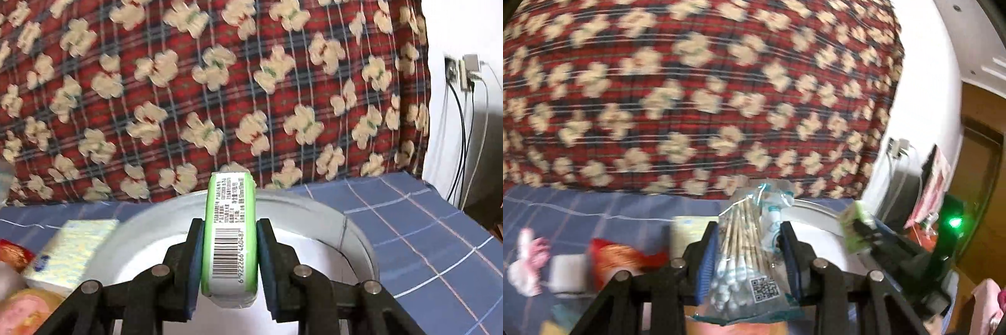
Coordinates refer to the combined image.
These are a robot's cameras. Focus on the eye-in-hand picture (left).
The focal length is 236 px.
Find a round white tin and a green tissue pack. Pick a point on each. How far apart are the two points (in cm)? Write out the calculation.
Round white tin: pixel (356, 234), depth ≈ 20.8 cm
Green tissue pack: pixel (231, 238), depth ≈ 10.3 cm
Offset across the image ≈ 13.5 cm
Depth offset = 20.8 − 10.3 = 10.5 cm
Total distance = √(offset across the image² + depth offset²) = √(13.5² + 10.5²) = 17.1 cm
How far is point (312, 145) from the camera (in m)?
0.429
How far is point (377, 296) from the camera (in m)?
0.061
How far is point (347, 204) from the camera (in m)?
0.373
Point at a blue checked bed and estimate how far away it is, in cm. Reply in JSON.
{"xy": [418, 219], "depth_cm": 28.3}
